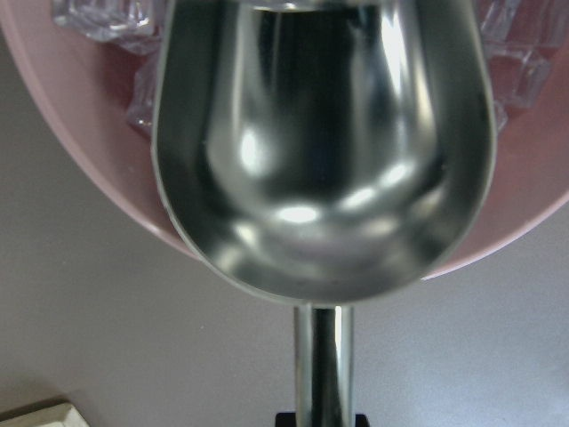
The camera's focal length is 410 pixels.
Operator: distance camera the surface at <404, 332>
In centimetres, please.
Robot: 28.9 centimetres.
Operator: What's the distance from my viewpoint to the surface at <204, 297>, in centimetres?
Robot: 26.1 centimetres.
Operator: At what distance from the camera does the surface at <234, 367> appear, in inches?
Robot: 11.3 inches.
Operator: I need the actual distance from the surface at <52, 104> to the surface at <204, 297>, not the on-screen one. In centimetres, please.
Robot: 16.1 centimetres.
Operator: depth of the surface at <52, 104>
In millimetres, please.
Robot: 128 millimetres.
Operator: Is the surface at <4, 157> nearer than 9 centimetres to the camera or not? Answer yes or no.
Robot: No.
